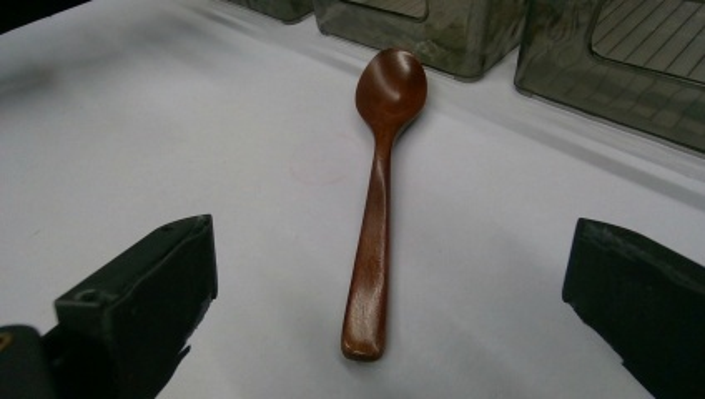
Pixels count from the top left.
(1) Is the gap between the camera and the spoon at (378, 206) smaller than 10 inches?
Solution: Yes
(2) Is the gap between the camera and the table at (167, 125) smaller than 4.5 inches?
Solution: No
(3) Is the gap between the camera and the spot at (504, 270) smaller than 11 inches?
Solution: Yes
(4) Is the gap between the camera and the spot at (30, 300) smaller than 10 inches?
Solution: Yes
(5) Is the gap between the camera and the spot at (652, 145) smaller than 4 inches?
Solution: No
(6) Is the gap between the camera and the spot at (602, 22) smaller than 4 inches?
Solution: No
